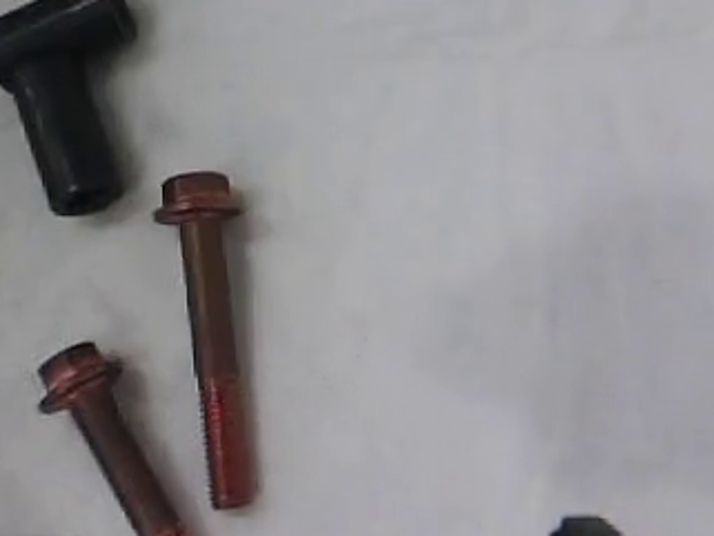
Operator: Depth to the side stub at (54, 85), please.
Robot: 28.6 cm
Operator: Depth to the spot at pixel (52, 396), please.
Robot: 26.8 cm
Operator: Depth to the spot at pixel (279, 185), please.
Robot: 28.9 cm
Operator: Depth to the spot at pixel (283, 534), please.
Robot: 26.5 cm
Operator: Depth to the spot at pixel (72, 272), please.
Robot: 29.3 cm
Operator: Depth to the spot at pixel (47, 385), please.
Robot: 27.1 cm
